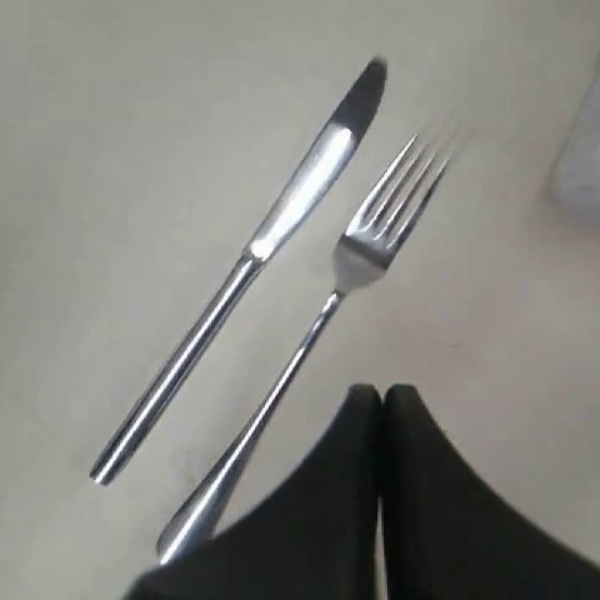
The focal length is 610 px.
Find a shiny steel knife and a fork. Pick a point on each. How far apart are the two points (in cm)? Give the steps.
Shiny steel knife: at (335, 144), depth: about 27.2 cm
Fork: at (383, 224), depth: about 27.3 cm
Difference across the image: about 4.1 cm
Depth difference = 27.3 - 27.2 = 0.1 cm
Distance = sqrt(difference across the image^2 + depth difference^2) = sqrt(4.1^2 + 0.1^2) = 4.1 cm
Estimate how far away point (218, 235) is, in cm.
26.9
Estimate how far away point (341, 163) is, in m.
0.272
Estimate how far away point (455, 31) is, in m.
0.274
